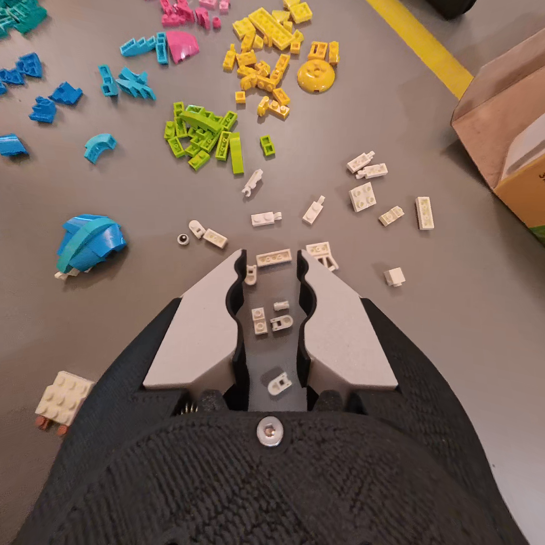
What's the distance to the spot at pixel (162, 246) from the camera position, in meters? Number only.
0.169
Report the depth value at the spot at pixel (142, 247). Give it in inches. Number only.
6.7
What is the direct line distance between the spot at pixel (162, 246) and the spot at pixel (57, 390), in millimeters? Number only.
111
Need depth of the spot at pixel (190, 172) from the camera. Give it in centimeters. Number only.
18.1
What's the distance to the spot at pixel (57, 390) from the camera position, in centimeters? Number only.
14.4
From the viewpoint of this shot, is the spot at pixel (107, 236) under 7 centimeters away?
No
